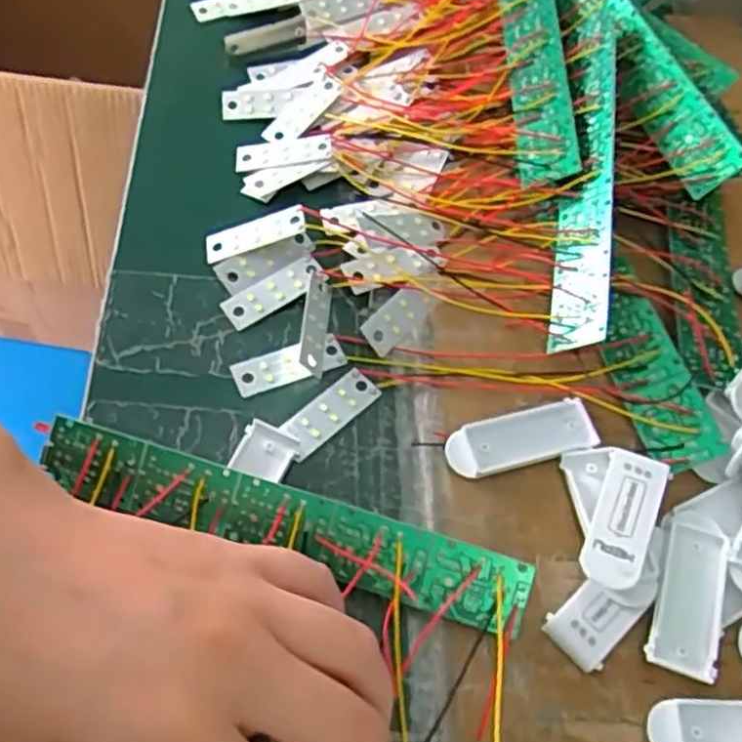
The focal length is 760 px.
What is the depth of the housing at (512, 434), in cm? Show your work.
Opposite edges: (444, 458), (591, 419)
Real size: about 5.8 cm
Size in pixels = sqrt((591 - 444)^2 + (458 - 419)^2) = 152 px
Distance = focal length * real size / size in pixels = 760 * 5.8 / 152 = 29.0 cm
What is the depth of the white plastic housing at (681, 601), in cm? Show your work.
Opposite edges: (705, 525), (676, 674)
Real size: about 5.2 cm
Size in pixels = sqrt((705 - 676)^2 + (674 - 525)^2) = 152 px
Distance = focal length * real size / size in pixels = 760 * 5.2 / 152 = 26.0 cm
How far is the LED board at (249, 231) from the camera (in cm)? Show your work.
Opposite edges: (205, 251), (305, 216)
Real size: about 4.7 cm
Size in pixels = sqrt((305 - 205)^2 + (251 - 216)^2) = 106 px
Distance = focal length * real size / size in pixels = 760 * 4.7 / 106 = 33.7 cm
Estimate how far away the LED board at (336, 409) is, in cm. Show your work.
Opposite edges: (297, 458), (381, 390)
Real size: about 4.3 cm
Size in pixels = sqrt((381 - 297)^2 + (458 - 390)^2) = 108 px
Distance = focal length * real size / size in pixels = 760 * 4.3 / 108 = 30.3 cm
